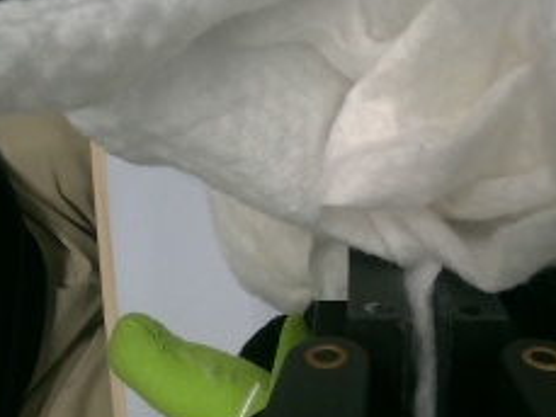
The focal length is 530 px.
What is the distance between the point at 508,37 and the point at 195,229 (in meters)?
0.16

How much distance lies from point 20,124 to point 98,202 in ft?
0.48

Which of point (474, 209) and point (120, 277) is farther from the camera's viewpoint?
point (120, 277)

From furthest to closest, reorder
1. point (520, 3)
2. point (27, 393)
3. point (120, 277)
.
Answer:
1. point (27, 393)
2. point (120, 277)
3. point (520, 3)

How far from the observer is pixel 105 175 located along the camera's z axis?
0.23 meters

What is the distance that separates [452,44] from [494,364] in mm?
51

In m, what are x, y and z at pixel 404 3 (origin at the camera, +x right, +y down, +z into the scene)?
(0.022, -0.036, 0.092)

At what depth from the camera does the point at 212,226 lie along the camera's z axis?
22.0cm

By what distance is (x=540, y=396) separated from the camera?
0.190 feet

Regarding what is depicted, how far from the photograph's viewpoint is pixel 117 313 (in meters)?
0.22

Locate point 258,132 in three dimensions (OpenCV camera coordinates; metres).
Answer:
(-0.003, -0.013, 0.094)

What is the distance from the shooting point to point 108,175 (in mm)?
233

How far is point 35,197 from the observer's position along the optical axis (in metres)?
0.35

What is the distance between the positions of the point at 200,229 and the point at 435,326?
15.0 cm

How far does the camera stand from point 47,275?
1.130 feet

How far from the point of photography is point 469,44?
0.276 ft

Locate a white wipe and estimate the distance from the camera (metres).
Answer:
(384, 98), 0.089 metres

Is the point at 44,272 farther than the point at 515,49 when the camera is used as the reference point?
Yes
